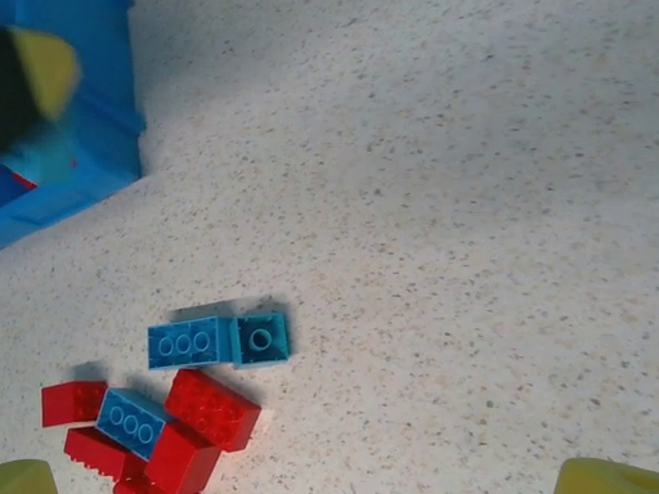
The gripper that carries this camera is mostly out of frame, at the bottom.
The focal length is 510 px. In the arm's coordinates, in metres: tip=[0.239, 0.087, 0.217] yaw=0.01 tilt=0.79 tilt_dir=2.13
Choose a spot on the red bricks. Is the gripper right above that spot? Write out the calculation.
Red bricks: pixel (173, 453)
Where the gripper would land: (482, 425)
Error right in the image ≈ -0.191 m
Error up in the image ≈ -0.020 m
Image right, in the arm's axes = (cos(yaw), sin(yaw)) = (cos(0.01), sin(0.01)) = (1.000, 0.010)
Image up, in the arm's axes = (-sin(yaw), cos(yaw)) = (-0.010, 1.000)
Move = error right × image right + error up × image up = -0.191 × (1.000, 0.010) + (-0.020) × (-0.010, 1.000) = (-0.191, -0.022) m
Goal = tip + move = (0.239, 0.087) + (-0.191, -0.022) = (0.048, 0.065) m
Distance to move = √((-0.191)² + (-0.022)²) = 0.192 m
Lined up (within 0.02 m)? 0.192 ≥ 0.02, so no
